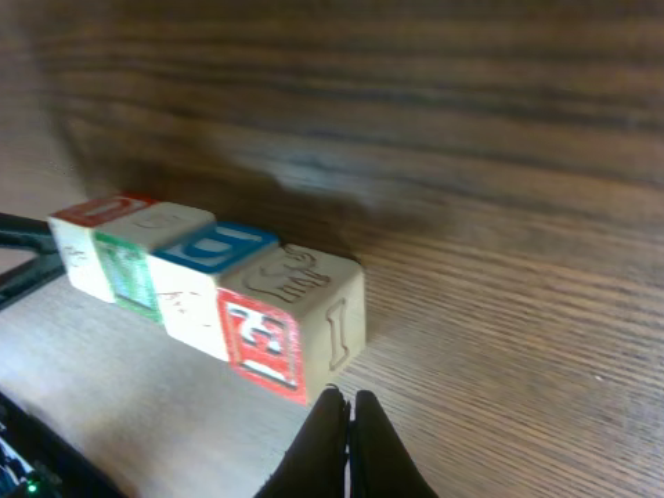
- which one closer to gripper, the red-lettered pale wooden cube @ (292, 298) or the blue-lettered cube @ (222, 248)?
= red-lettered pale wooden cube
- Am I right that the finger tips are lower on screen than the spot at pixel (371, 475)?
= no
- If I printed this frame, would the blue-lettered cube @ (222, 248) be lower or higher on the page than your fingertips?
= higher
